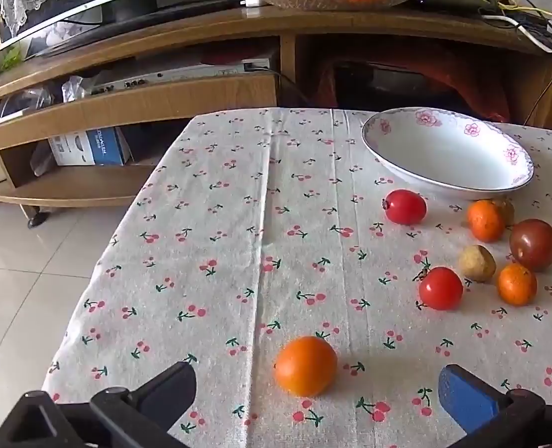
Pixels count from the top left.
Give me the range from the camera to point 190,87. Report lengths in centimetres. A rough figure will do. 49 cm
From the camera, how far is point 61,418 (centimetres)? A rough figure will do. 7 cm
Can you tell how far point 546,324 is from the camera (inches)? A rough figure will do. 8 in
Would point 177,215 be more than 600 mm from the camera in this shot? nope
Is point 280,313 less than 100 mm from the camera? nope
